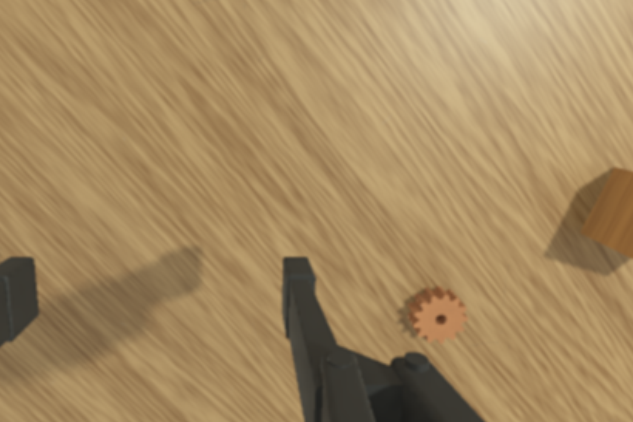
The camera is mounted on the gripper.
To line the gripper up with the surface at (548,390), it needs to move 0.20 m to the right.
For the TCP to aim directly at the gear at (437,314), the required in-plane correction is 0.12 m to the right and 0.04 m down.
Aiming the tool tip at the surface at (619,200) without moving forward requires 0.20 m to the right and 0.02 m up.
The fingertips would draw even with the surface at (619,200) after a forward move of 0.05 m.
